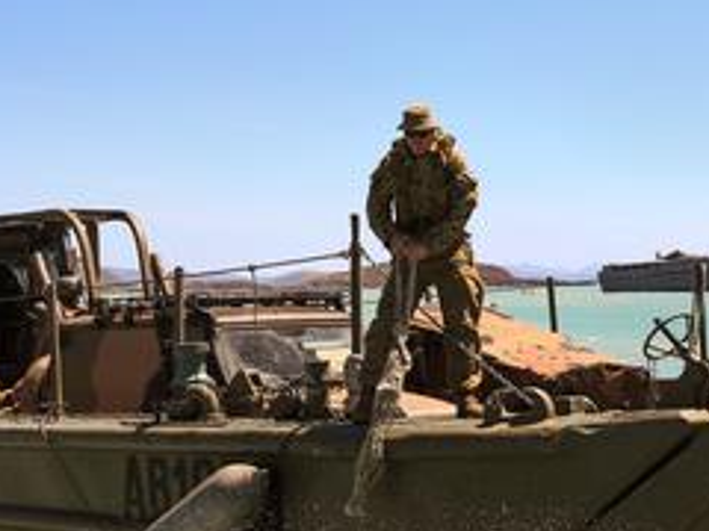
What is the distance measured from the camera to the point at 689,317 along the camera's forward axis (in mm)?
6334

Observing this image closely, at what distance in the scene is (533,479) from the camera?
553 cm

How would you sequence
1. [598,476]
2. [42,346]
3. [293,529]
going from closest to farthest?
[598,476] → [293,529] → [42,346]

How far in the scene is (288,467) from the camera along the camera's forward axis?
645 centimetres

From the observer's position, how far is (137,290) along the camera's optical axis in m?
10.9

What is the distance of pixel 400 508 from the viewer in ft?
19.7

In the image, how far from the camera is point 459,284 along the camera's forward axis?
6.62 metres

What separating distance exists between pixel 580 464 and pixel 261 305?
15.1 ft

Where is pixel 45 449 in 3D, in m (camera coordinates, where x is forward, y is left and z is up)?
(7.78, 1.55, -0.93)

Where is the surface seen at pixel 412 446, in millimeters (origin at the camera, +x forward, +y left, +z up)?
(5872, -220, -694)

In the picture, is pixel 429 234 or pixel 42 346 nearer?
pixel 429 234

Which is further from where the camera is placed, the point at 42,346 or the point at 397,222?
the point at 42,346

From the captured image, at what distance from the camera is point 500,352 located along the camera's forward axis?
8.07m

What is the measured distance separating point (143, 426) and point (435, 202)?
179cm

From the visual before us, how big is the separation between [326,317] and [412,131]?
2.96 metres

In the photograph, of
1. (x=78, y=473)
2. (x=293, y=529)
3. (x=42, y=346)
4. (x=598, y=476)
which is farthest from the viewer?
(x=42, y=346)

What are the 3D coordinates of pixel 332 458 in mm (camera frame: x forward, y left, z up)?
(6229, 90, -784)

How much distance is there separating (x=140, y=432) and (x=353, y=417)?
125 cm

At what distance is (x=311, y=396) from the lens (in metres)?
6.71

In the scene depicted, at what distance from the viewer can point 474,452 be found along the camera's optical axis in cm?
566

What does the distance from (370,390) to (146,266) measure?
491cm

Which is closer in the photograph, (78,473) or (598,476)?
(598,476)

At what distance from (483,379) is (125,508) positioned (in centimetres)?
180
